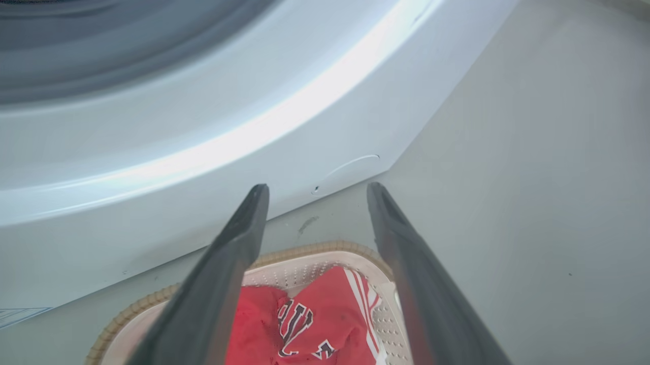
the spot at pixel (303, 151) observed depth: 24.6 centimetres.
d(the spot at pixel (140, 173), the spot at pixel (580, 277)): 66.7 centimetres.
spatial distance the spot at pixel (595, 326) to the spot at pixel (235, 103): 63.2 centimetres.
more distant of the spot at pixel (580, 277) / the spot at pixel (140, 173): The spot at pixel (580, 277).
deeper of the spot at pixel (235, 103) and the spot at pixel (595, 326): The spot at pixel (595, 326).
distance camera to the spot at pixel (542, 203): 48.6 centimetres.
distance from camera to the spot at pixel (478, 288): 40.6 centimetres.
